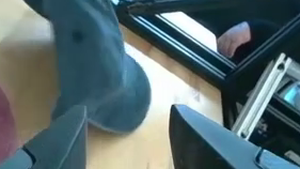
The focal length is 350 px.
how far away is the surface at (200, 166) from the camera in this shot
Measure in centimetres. Estimated at 8.3 centimetres.
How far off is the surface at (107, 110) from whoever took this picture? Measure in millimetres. 340 millimetres.
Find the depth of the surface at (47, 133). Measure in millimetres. 81 millimetres from the camera.
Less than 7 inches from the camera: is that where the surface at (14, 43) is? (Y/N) N.
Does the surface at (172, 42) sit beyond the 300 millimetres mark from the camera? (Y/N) Y.
